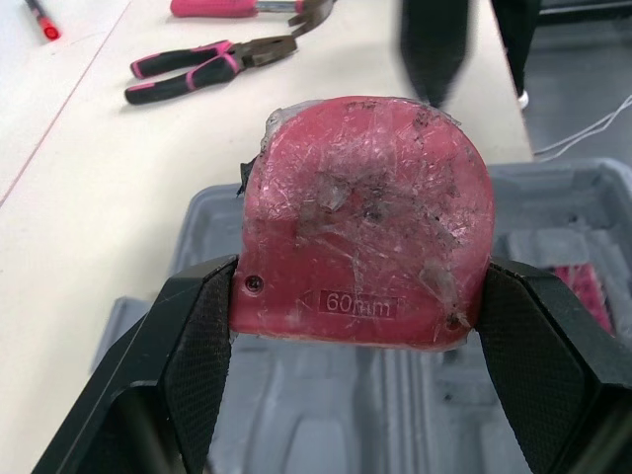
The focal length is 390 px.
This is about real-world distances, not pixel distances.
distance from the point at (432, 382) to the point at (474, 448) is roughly 29 mm
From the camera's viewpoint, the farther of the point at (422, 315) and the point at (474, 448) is the point at (474, 448).
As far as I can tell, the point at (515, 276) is 81 mm from the camera.
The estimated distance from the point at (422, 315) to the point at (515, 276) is 22 mm.
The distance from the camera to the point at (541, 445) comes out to 68 mm.
